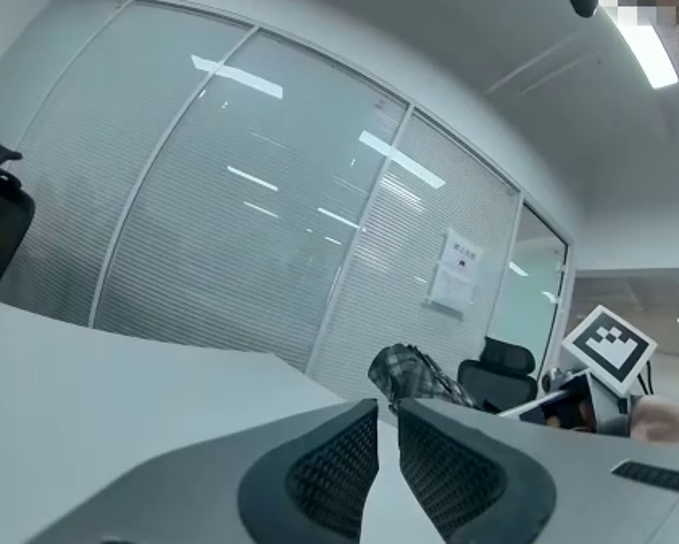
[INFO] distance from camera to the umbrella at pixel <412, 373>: 0.22 metres
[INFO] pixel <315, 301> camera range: 1.18 metres
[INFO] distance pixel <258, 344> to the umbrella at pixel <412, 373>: 1.02 metres
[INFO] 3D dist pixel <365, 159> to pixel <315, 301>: 0.80 metres
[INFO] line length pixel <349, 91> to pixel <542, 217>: 1.82 metres
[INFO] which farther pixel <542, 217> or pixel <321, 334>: pixel <542, 217>
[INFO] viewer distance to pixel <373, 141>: 1.27 metres
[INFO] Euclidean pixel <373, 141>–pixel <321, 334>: 1.08 metres
